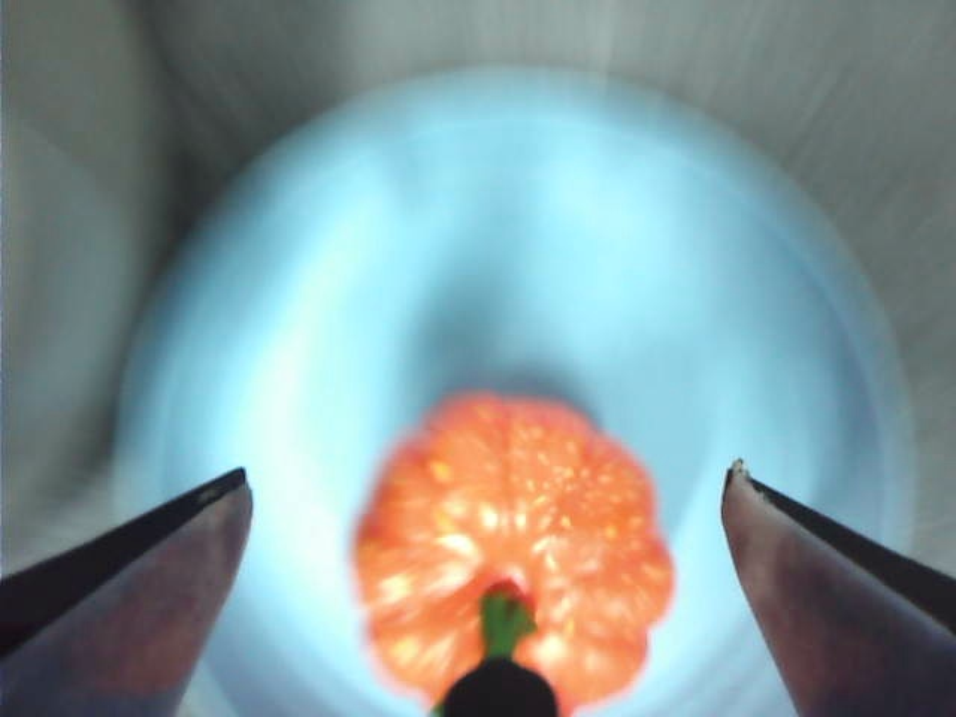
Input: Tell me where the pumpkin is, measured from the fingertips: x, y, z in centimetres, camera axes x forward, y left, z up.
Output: [1.2, -0.6, -1.7]
